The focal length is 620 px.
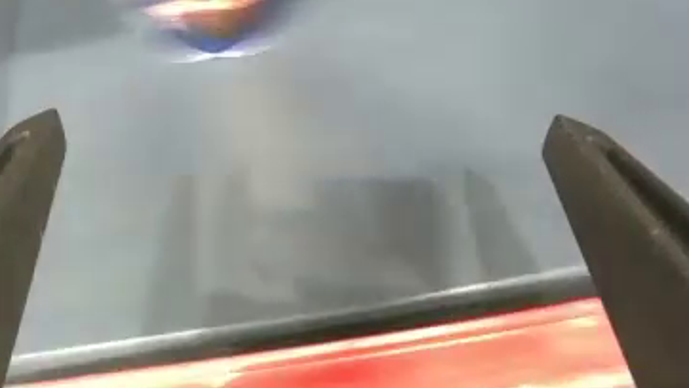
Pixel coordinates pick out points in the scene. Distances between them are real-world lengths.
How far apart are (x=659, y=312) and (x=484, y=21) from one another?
17.7cm

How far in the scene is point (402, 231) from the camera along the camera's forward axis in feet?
0.704

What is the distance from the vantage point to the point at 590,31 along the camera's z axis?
24.9cm

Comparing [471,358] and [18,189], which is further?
[471,358]

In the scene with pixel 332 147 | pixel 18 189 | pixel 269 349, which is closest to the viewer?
pixel 18 189

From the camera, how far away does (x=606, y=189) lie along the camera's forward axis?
11.0cm

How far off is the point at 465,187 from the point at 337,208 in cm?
4.4

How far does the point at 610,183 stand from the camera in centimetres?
10.9

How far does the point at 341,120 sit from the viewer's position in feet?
0.772

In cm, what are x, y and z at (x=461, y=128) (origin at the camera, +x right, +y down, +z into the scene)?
(4.1, -2.4, 23.2)

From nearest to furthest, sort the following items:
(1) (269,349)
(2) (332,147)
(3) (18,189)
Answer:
1. (3) (18,189)
2. (1) (269,349)
3. (2) (332,147)

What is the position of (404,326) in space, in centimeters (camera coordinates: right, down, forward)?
(1.8, 4.1, 20.1)

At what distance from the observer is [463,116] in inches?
9.22

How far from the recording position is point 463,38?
25.0 centimetres

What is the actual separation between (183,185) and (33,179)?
12.5 cm

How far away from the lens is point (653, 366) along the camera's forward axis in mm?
101

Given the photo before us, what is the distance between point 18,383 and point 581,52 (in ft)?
0.761

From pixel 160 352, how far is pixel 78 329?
0.031 meters

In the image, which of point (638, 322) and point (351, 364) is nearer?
point (638, 322)

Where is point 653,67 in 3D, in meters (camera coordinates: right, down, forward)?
(0.111, -0.046, 0.240)

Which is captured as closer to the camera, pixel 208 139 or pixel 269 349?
pixel 269 349

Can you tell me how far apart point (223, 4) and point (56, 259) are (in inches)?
4.38

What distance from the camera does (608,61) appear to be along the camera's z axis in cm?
24.2
